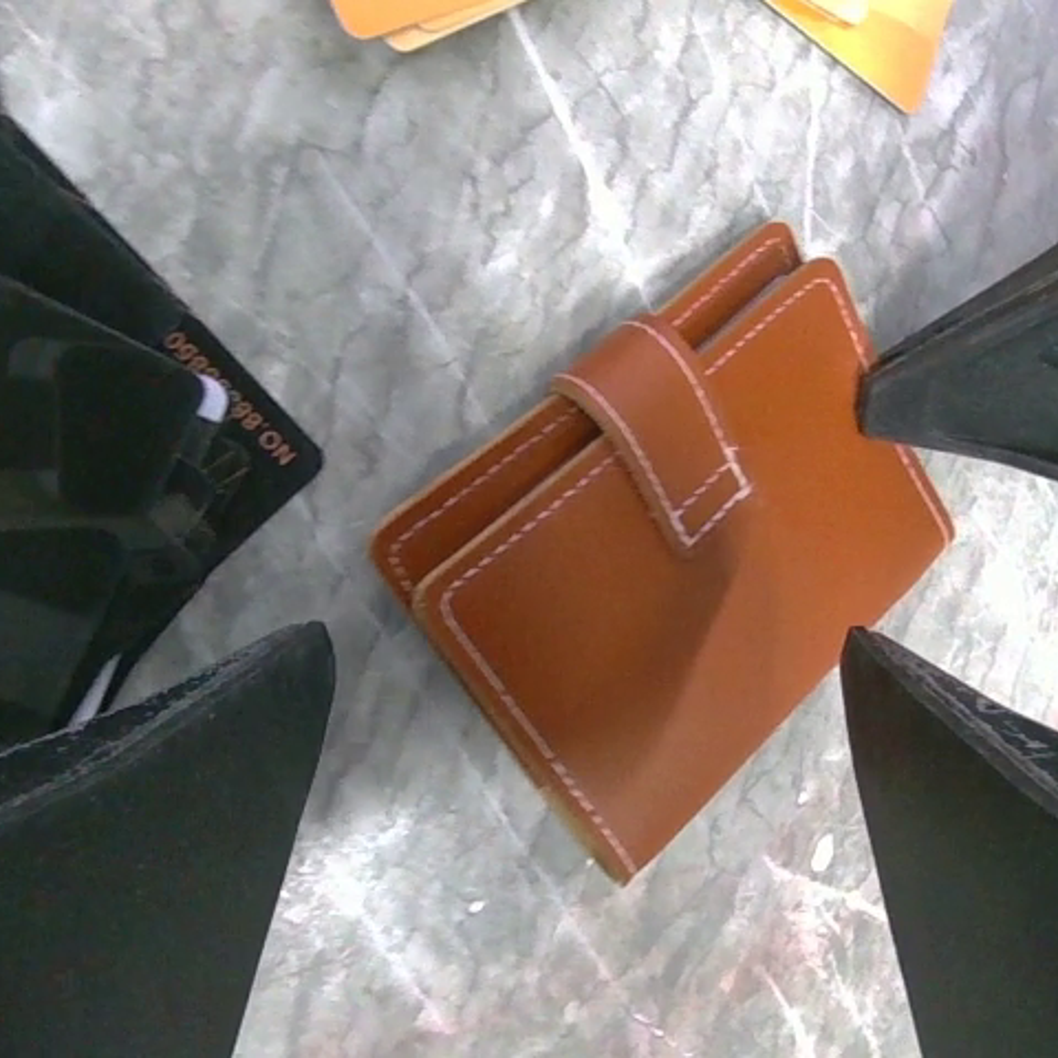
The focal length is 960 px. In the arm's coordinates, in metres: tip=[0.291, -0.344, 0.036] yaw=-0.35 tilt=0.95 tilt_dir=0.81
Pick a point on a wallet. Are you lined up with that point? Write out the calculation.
Wallet: at (638, 567)
Spot straight below the gripper: (561, 640)
Offset right in the image: about 0.014 m
Offset up in the image: about 0.011 m
Image right, in the arm's axes = (cos(yaw), sin(yaw)) = (cos(-0.35), sin(-0.35)) = (0.939, -0.343)
Image up, in the arm's axes = (-sin(yaw), cos(yaw)) = (0.343, 0.939)
Move = offset right * image right + offset up * image up = 0.014 * (0.939, -0.343) + 0.011 * (0.343, 0.939) = (0.017, 0.006) m
New position = tip + move = (0.291, -0.344) + (0.017, 0.006) = (0.308, -0.338) m
Length of the move = sqrt(0.017^2 + 0.006^2) = 0.018 m
Lined up (within 0.02 m)? 0.018 < 0.02, so yes
